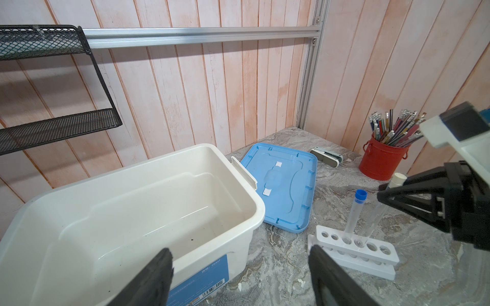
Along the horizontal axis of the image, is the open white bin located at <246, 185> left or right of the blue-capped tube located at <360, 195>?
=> left
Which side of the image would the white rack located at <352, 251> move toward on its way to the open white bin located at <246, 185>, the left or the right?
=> left
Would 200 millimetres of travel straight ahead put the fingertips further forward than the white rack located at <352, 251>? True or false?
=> true
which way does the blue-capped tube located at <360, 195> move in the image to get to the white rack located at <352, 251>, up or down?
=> down
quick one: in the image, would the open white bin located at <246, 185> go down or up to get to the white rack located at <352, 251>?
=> down
